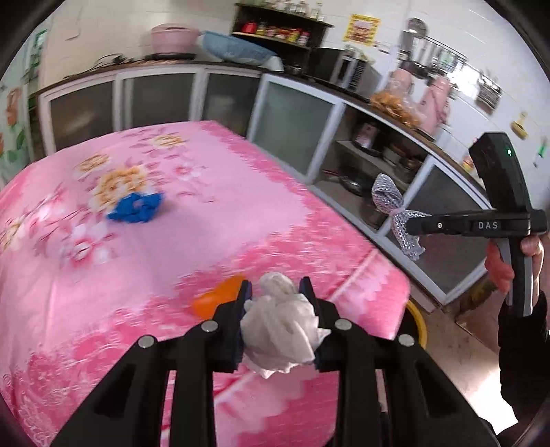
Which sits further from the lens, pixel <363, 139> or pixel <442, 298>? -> Pixel <363, 139>.
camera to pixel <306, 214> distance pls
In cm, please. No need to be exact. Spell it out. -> Thirty-eight centimetres.
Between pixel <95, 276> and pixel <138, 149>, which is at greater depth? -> Pixel <138, 149>.
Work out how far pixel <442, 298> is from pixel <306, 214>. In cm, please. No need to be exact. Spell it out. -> One hundred eight centimetres.
